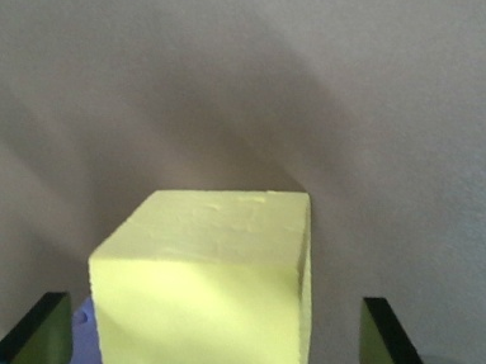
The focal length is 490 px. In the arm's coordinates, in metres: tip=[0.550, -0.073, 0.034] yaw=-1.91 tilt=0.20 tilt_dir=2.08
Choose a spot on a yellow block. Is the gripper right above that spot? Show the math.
Yellow block: at (202, 279)
Where the gripper would land: (216, 321)
Offset right in the picture ≈ 0.000 m
Offset up in the picture ≈ 0.025 m
Picture right, in the arm's axes = (cos(yaw), sin(yaw)) = (cos(-1.91), sin(-1.91)) = (-0.333, -0.943)
Picture up, in the arm's axes = (-sin(yaw), cos(yaw)) = (0.943, -0.333)
Move = offset right * picture right + offset up * picture up = 0.000 * (-0.333, -0.943) + 0.025 * (0.943, -0.333) = (0.024, -0.008) m
New position = tip + move = (0.550, -0.073) + (0.024, -0.008) = (0.574, -0.081) m
Distance to move = sqrt(0.024^2 + (-0.008)^2) = 0.025 m
Lined up (within 0.02 m)? 0.025 >= 0.02, so no
